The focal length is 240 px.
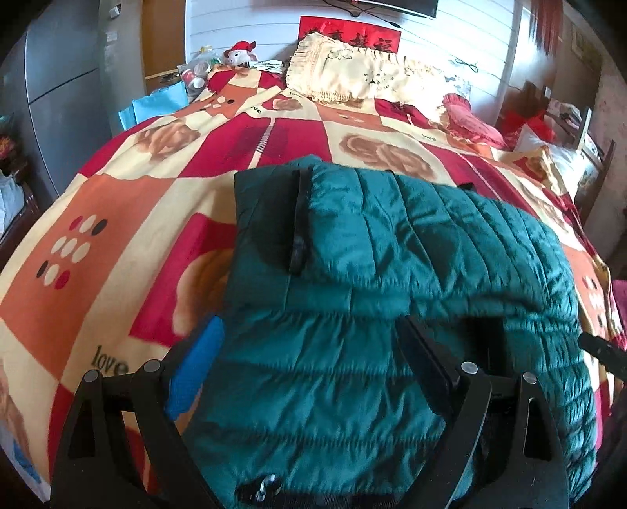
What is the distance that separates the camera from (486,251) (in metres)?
0.164

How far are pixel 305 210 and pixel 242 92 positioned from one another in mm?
842

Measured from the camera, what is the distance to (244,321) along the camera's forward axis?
16.4 centimetres

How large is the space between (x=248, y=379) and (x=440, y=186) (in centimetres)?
26.1

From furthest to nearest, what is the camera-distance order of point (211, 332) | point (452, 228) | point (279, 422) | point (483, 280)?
point (452, 228)
point (483, 280)
point (279, 422)
point (211, 332)

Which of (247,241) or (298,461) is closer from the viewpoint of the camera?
(298,461)

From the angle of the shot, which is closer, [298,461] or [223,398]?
[298,461]

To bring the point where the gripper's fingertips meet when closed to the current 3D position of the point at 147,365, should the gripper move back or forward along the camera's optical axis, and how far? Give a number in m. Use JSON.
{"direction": "back", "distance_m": 0.064}

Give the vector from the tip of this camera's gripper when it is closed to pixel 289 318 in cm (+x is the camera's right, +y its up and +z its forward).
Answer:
(-1.4, -0.9, 3.7)

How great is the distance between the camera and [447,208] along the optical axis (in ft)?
0.685

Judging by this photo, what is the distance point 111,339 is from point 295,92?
935 mm

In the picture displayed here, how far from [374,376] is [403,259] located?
0.083 metres

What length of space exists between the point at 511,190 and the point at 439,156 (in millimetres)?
213

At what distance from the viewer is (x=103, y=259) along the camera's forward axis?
0.221m

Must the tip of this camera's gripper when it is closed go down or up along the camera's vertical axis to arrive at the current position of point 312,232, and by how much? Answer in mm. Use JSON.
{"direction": "up", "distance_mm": 50}

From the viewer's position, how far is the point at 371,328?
166mm

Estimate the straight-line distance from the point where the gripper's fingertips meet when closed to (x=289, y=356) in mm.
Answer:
39

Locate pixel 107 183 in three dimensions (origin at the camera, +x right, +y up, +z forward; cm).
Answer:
(-37.7, 13.5, 31.7)

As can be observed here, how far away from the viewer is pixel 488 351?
15.1cm

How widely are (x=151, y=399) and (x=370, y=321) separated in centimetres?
15.1

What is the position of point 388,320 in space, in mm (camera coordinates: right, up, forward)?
(59, -49, 171)

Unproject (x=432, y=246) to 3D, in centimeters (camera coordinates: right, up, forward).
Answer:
(9.6, 0.8, 17.3)

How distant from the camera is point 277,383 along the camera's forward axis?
0.136 m

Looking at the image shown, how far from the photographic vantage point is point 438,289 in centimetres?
15.2

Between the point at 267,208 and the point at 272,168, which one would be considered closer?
the point at 267,208

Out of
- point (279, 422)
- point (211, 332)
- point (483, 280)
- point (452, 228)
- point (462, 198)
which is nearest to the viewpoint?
point (211, 332)

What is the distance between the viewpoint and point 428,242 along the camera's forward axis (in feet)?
0.578
